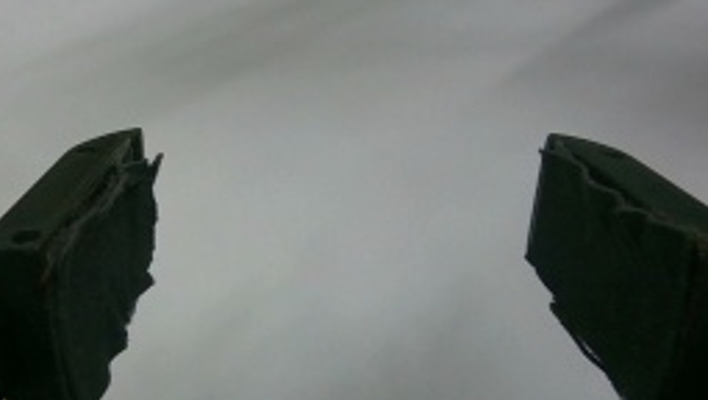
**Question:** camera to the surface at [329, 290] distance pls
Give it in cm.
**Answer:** 21.0cm

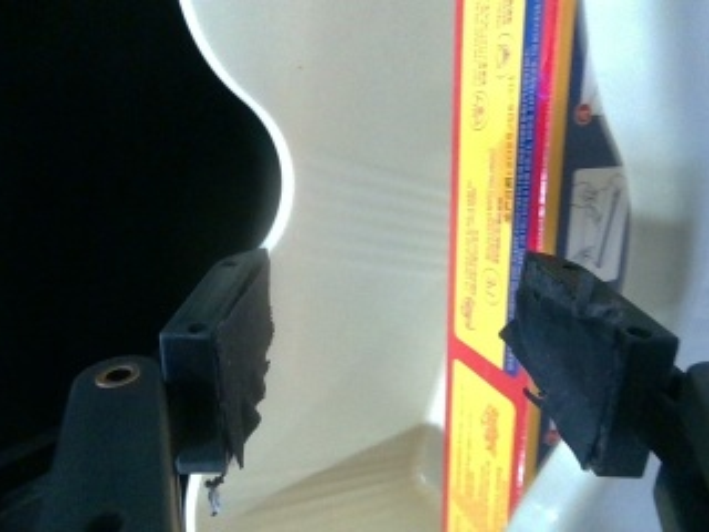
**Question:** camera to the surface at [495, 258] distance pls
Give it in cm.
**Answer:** 17.3cm

